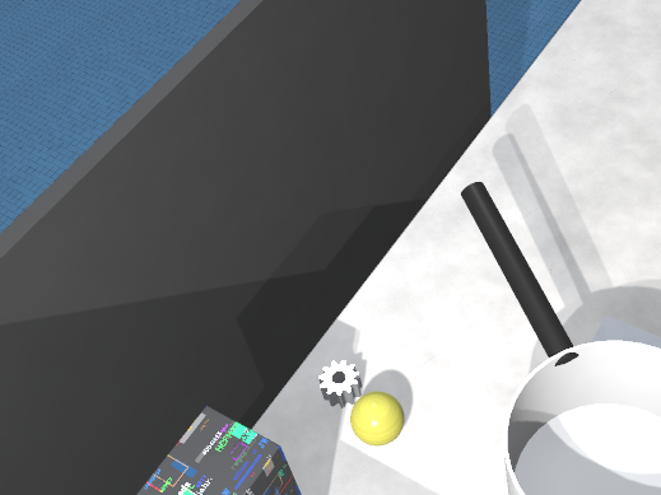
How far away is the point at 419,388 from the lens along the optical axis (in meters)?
0.888

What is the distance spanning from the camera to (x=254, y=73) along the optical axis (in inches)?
41.59

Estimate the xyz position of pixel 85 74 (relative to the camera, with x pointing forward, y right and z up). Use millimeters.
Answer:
(2433, -573, 407)

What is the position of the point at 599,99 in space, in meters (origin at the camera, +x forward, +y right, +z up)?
(1.065, 0.285, 0.157)

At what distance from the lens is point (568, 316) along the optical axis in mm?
909

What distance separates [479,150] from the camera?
1047mm

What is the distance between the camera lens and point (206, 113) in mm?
1018

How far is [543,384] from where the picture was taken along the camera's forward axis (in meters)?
0.791

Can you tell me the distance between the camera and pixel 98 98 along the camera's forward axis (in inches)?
93.48

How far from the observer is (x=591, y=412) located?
84.0 cm
